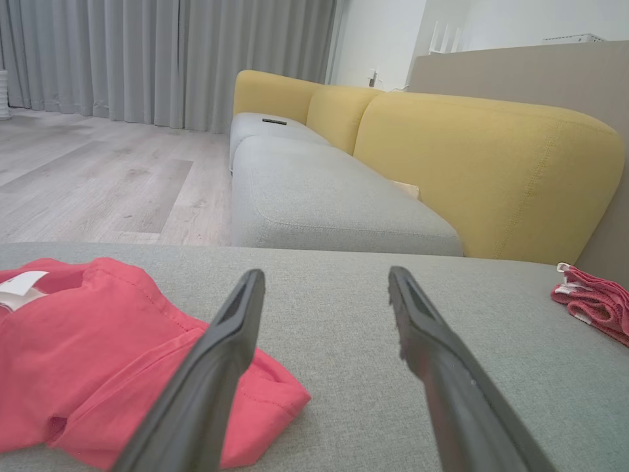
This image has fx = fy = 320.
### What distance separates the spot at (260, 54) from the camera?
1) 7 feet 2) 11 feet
2) 11 feet

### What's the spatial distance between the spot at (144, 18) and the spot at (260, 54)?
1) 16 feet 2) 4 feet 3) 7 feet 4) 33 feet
2) 4 feet

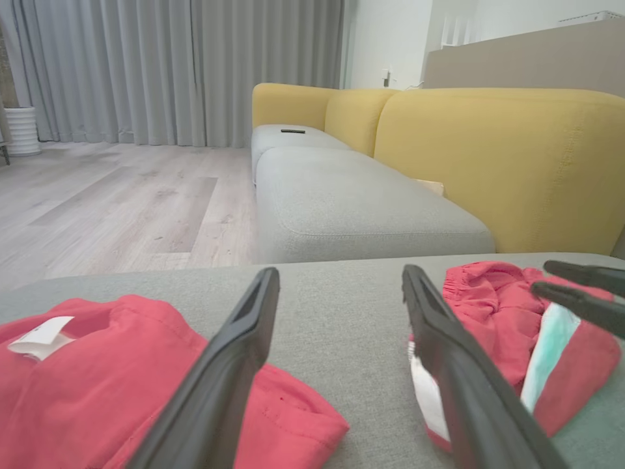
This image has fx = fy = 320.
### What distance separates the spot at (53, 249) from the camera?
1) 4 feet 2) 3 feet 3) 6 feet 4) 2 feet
1) 4 feet

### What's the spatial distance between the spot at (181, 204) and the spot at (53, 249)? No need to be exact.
2 feet

